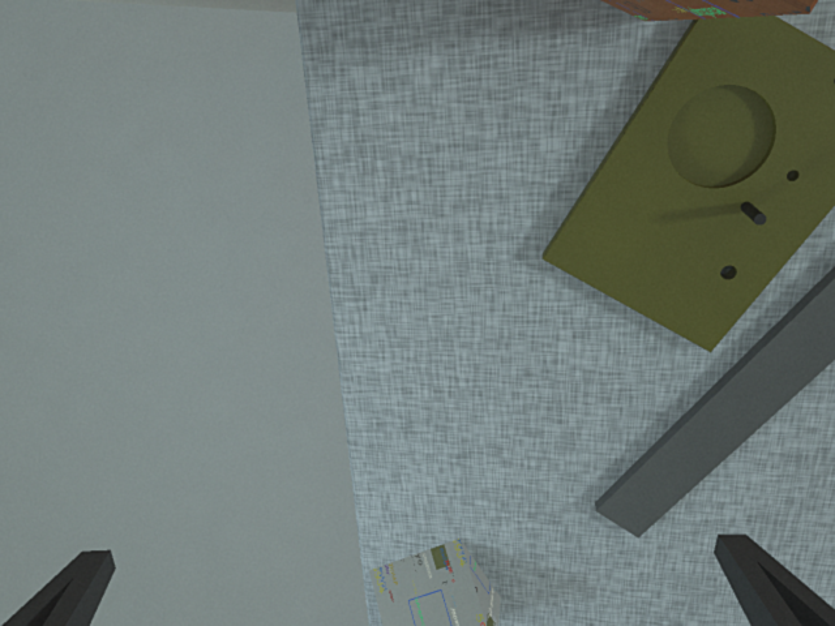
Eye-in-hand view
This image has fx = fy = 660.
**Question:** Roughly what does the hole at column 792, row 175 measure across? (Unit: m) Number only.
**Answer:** 0.005

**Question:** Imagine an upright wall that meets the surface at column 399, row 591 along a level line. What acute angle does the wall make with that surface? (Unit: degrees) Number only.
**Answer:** 50

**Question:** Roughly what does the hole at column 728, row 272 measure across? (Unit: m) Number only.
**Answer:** 0.007

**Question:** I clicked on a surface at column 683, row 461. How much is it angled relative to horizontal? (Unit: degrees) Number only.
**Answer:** 0

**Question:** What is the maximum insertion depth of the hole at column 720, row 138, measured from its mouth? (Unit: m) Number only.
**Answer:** 0.004

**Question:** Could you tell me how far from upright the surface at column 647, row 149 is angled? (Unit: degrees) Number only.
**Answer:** 90

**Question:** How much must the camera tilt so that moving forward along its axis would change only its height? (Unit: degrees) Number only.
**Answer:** 26

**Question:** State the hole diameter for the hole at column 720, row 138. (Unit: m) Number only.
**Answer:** 0.043

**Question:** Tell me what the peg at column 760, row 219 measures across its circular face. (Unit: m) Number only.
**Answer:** 0.005

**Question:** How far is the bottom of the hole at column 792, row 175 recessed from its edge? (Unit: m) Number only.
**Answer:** 0.005

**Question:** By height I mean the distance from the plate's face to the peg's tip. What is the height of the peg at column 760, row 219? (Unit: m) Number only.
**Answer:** 0.021

